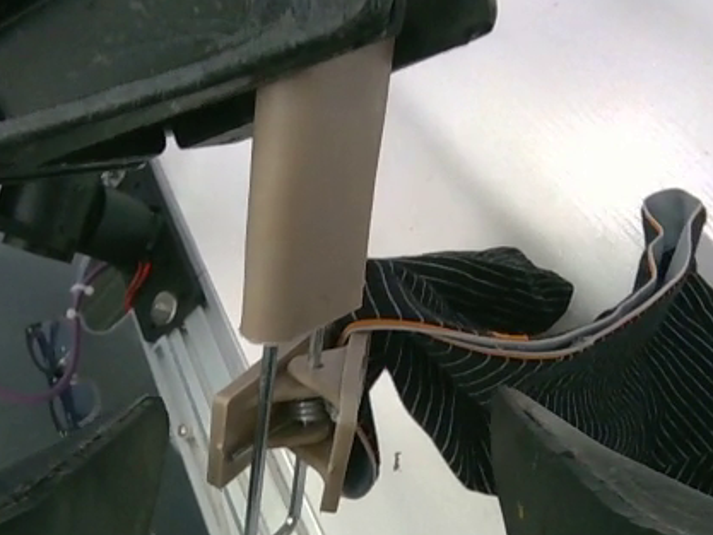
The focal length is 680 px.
Depth to the spot at pixel x=192, y=183, please.

0.591 m or so.

Give the depth of the spot at pixel x=659, y=479 relative to the camera.

Looks like 0.089 m.

Is the spot at pixel x=462, y=53 set back farther from the camera than the spot at pixel x=36, y=493?

Yes

